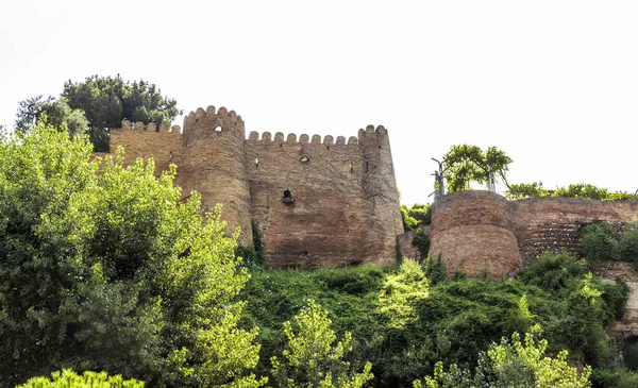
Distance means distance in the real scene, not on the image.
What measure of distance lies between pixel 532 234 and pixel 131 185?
56.8 ft

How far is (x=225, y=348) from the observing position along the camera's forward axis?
2042 centimetres

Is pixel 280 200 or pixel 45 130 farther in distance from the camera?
pixel 280 200

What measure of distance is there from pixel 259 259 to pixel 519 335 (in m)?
11.7

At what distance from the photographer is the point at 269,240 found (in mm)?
33312

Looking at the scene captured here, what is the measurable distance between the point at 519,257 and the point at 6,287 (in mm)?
19492

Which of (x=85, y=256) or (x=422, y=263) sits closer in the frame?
(x=85, y=256)

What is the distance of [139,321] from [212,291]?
9.73 feet

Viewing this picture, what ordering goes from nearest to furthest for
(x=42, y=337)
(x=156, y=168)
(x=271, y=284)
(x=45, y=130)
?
(x=42, y=337) → (x=45, y=130) → (x=271, y=284) → (x=156, y=168)

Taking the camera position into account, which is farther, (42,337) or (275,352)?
(275,352)

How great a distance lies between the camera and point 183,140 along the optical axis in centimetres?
3459

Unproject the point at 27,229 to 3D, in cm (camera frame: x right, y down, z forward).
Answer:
(-700, 84, 1958)

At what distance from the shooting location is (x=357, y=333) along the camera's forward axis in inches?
979

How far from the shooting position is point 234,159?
3347 cm

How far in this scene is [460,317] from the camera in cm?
2514

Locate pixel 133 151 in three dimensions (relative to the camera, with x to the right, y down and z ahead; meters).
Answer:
(-7.78, -1.78, 34.22)

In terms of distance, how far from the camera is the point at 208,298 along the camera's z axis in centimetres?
2120

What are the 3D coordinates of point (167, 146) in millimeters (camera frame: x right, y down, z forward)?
(-6403, -2022, 34500)

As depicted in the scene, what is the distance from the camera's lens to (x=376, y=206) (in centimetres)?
3469

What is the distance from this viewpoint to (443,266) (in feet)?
100

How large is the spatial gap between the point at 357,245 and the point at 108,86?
18709 mm

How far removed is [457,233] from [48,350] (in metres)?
16.8

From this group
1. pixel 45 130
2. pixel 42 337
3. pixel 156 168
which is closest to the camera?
pixel 42 337
